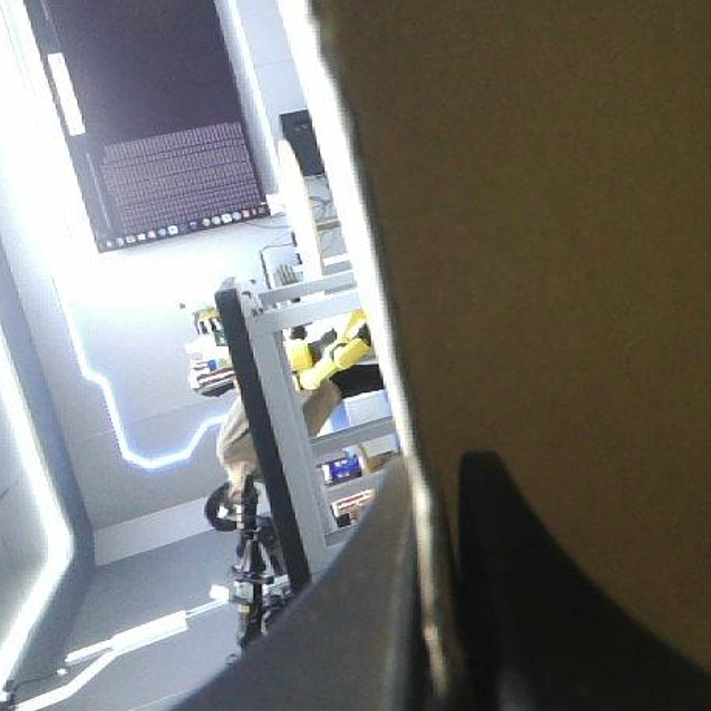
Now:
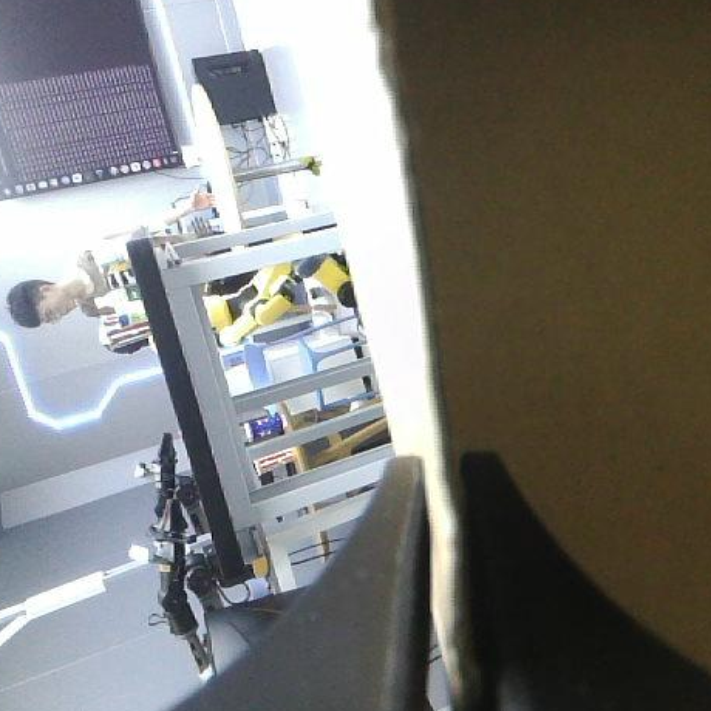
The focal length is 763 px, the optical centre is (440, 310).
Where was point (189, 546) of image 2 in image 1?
[267, 587]
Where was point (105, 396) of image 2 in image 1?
[194, 437]
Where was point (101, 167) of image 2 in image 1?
[195, 219]
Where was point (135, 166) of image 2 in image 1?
[226, 217]
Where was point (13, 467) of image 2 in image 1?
[107, 505]
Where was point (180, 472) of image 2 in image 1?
[260, 513]
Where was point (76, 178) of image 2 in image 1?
[172, 230]
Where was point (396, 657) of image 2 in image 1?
on the gripper
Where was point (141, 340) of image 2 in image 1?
[227, 384]
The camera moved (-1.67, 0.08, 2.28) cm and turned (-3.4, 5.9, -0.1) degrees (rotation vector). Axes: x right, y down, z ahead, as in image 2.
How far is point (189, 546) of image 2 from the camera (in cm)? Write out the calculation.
In image 1: (267, 587)
Lens distortion: small
With the camera's turn undone = (267, 587) rotated by (3.4, -5.9, 0.1) degrees = (186, 544)
Disparity in x = 186 - 189 = -3 px, too small to triangulate
Depth: about 209.4 cm
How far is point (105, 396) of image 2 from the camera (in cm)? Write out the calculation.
In image 1: (194, 437)
Lens distortion: small
With the camera's turn undone = (194, 437) rotated by (3.4, -5.9, 0.1) degrees = (106, 394)
Disparity in y = 394 - 396 = -2 px, too small to triangulate
Depth: about 627.4 cm
